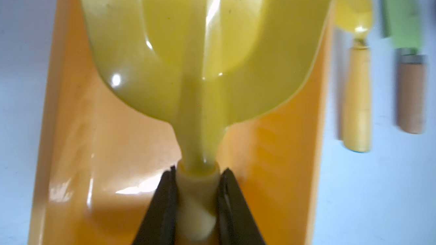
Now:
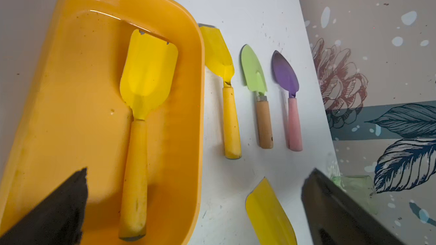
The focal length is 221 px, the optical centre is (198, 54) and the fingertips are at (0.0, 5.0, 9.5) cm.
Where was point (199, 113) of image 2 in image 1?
[317, 109]
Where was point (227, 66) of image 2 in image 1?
[363, 15]
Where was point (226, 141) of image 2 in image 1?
[347, 127]
